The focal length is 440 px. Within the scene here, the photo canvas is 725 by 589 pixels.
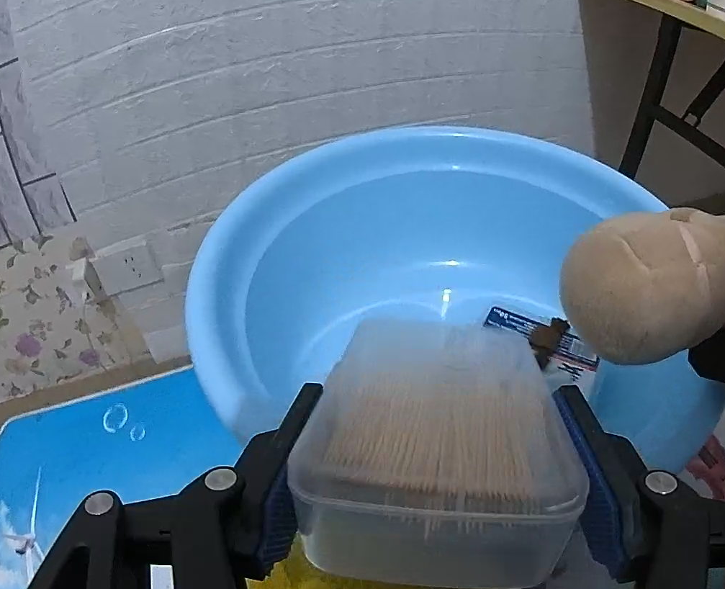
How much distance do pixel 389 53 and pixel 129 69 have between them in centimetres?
38.1

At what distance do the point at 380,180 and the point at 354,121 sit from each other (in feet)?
1.43

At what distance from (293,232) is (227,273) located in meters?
0.06

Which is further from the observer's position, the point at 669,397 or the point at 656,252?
the point at 669,397

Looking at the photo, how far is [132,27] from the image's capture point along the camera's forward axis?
0.45 metres

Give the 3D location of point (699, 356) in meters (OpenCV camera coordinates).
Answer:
(0.110, 0.022, 0.114)

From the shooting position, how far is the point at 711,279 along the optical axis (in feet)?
0.28

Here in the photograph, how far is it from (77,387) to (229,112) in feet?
2.24

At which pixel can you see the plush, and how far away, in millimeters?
(672, 286), 86 millimeters

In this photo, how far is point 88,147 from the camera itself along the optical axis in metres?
0.53

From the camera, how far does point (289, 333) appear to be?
228 mm

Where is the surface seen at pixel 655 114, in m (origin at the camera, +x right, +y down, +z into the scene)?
(0.544, -0.345, 0.653)

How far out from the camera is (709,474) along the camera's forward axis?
180 millimetres

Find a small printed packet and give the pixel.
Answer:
(513,321)

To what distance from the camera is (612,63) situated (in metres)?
0.69

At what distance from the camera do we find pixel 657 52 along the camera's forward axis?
587mm

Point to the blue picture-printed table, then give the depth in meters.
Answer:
(96, 444), 0.232 meters

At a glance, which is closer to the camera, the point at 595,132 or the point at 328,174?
the point at 328,174

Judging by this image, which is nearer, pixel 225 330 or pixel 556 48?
pixel 225 330

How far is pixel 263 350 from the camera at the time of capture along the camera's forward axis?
0.631 feet

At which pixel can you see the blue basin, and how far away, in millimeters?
(304, 243), 247 millimeters
